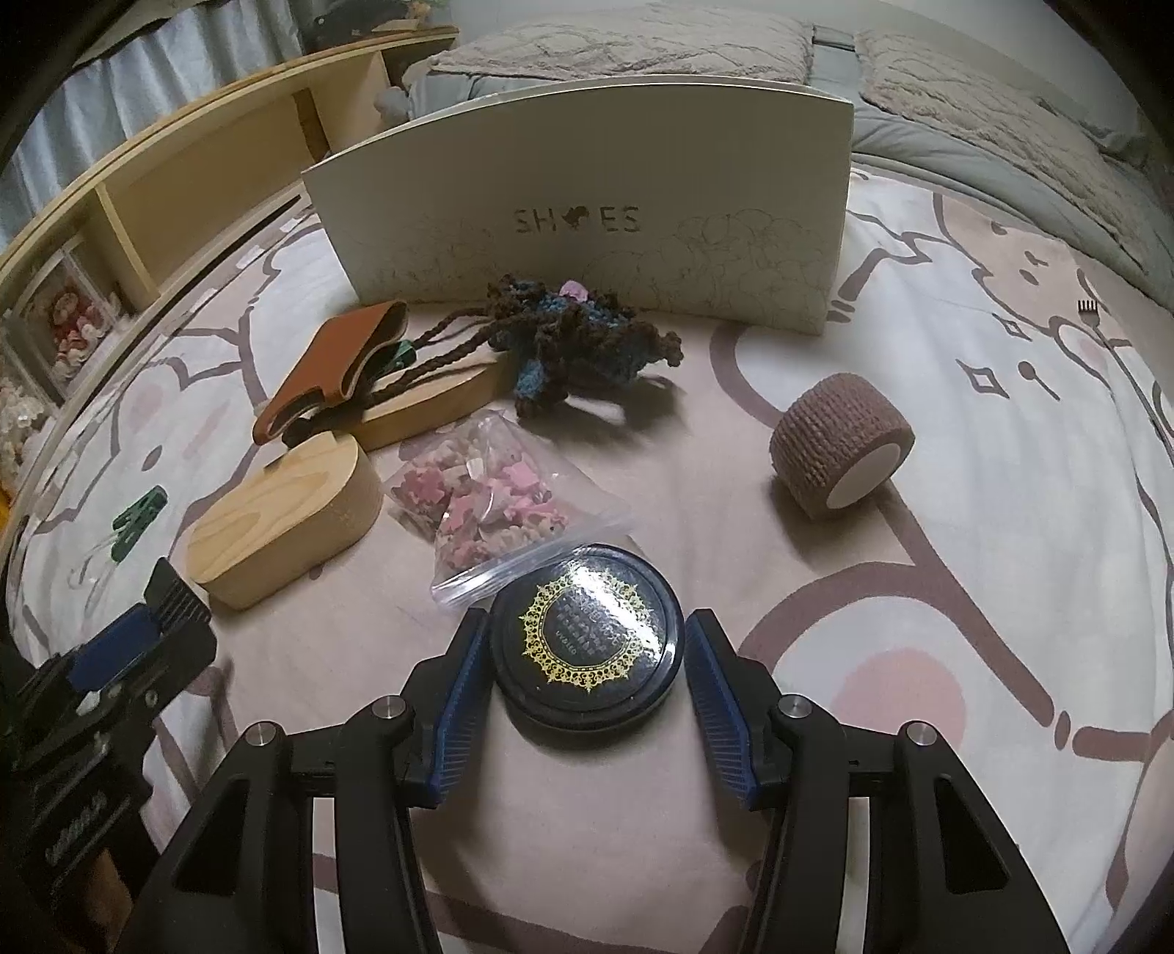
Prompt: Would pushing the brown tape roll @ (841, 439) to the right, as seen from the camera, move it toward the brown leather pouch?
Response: no

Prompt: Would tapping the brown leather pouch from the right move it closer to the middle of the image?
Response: no

